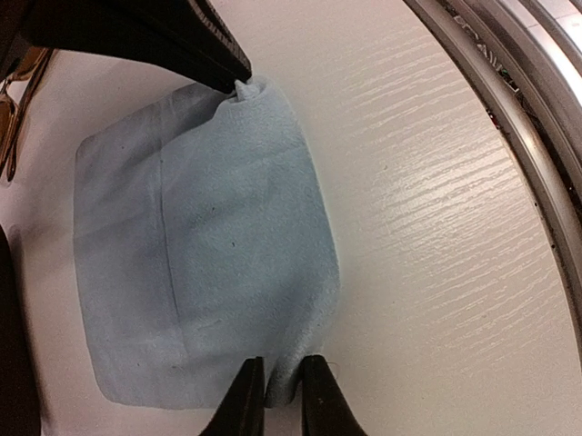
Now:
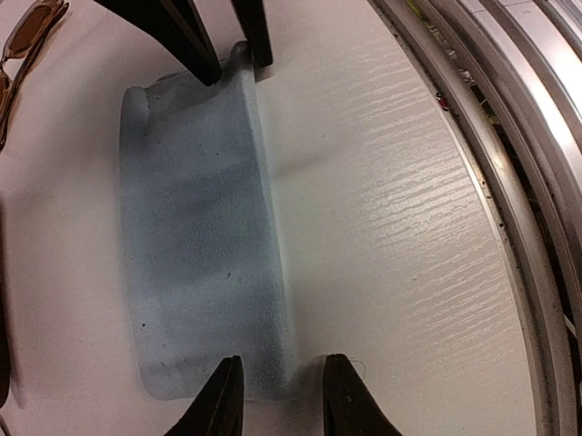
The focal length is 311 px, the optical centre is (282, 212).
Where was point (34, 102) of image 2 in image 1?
[42, 123]
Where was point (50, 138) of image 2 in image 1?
[63, 160]
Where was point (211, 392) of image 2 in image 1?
on the gripper
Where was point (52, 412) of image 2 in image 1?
out of view
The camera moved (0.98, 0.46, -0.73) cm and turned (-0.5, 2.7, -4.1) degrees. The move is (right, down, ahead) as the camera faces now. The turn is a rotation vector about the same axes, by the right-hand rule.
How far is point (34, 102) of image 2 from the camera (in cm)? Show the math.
In image 1: (42, 123)
Lens distortion: too large to triangulate
Depth ~ 17.9 cm
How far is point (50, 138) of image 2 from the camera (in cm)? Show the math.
In image 1: (63, 160)
Lens distortion: too large to triangulate
Depth ~ 16.0 cm
